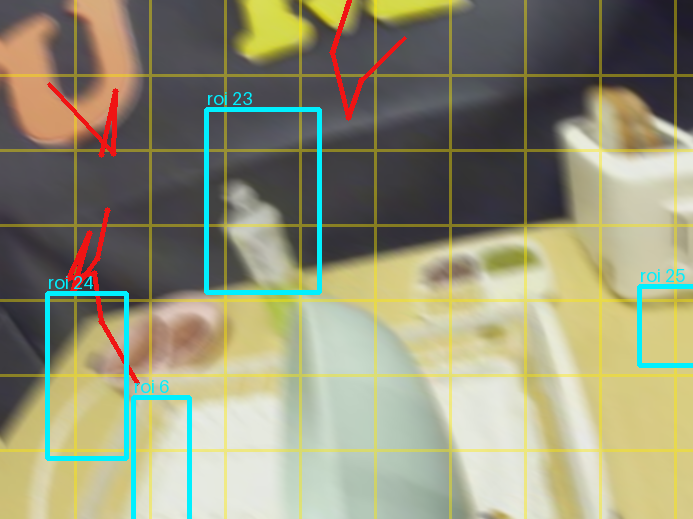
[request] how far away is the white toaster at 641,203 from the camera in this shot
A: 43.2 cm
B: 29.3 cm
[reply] A
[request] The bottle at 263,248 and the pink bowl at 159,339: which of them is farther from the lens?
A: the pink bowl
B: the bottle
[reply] A
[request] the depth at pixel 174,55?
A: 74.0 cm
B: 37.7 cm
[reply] A
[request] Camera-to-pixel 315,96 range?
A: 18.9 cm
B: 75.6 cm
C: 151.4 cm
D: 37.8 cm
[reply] B
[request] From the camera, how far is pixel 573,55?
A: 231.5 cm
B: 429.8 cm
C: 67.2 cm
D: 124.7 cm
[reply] C
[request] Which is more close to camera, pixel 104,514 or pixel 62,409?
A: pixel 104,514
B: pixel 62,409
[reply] A
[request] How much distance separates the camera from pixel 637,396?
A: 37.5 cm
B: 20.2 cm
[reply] A
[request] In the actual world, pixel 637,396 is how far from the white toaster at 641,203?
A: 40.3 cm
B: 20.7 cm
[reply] B
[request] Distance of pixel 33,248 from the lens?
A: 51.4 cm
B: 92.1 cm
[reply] B
